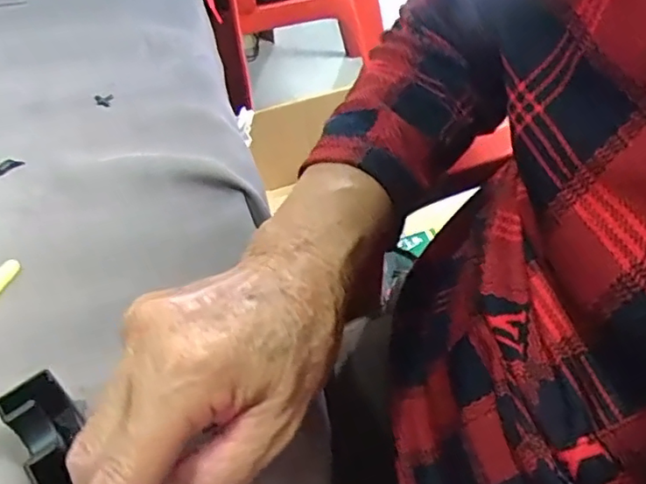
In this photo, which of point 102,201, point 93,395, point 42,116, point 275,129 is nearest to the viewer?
point 93,395

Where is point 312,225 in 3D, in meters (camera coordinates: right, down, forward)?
(-0.005, -0.008, 0.263)

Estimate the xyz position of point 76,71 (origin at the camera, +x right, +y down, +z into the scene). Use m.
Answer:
(-0.211, -0.146, 0.487)

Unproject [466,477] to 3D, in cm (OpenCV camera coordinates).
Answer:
(7.7, 12.6, 31.9)

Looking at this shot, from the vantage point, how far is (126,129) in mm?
418

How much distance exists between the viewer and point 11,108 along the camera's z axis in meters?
0.457

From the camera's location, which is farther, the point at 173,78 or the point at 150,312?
the point at 173,78

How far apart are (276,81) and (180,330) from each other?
1445 mm

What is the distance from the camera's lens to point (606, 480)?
20.3cm

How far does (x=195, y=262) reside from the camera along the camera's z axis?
1.115 feet

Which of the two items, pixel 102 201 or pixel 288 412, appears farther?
pixel 102 201

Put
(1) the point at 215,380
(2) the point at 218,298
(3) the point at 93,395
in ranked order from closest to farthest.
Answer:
1. (1) the point at 215,380
2. (2) the point at 218,298
3. (3) the point at 93,395

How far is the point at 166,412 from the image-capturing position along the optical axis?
19.2 cm

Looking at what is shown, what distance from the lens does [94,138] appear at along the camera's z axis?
422 mm

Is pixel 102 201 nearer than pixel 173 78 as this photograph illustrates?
Yes

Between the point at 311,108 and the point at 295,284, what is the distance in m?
0.869

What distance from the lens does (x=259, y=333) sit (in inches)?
8.44

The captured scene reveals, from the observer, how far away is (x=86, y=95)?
18.23 inches

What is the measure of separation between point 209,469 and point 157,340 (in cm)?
4.9

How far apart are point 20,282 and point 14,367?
58 mm

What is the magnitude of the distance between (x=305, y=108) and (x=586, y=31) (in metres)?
0.892

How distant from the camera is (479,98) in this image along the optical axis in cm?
32.3

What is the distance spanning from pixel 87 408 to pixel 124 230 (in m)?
0.114
